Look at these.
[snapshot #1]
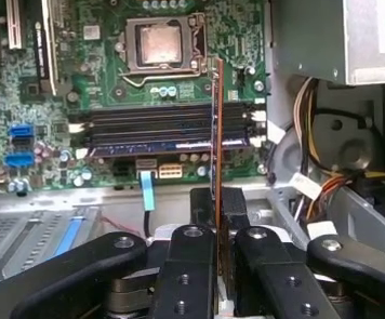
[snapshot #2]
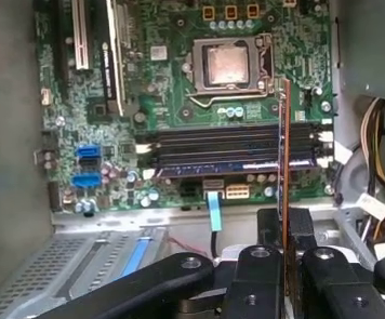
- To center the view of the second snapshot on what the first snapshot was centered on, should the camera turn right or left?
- Right
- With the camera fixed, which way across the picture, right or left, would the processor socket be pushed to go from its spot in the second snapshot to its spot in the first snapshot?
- Left
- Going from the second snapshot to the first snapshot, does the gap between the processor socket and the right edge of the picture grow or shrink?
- Grow
